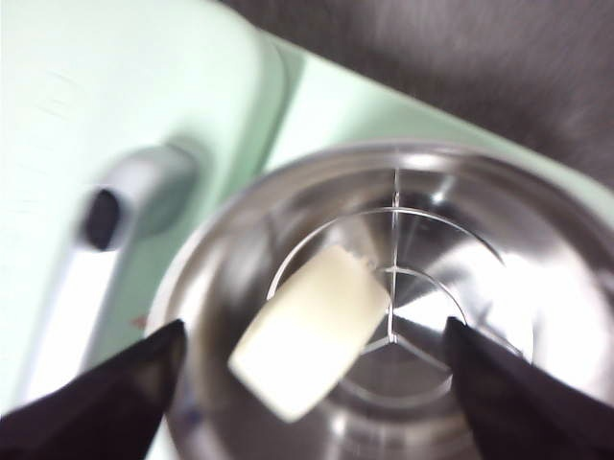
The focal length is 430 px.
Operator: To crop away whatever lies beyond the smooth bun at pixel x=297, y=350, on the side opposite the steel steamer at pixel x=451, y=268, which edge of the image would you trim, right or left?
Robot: left
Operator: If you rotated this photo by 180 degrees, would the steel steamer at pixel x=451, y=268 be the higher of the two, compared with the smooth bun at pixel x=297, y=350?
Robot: no
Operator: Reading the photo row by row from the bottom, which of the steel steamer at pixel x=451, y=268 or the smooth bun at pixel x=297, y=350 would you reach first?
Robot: the smooth bun
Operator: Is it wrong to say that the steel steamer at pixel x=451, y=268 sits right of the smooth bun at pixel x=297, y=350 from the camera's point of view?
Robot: no
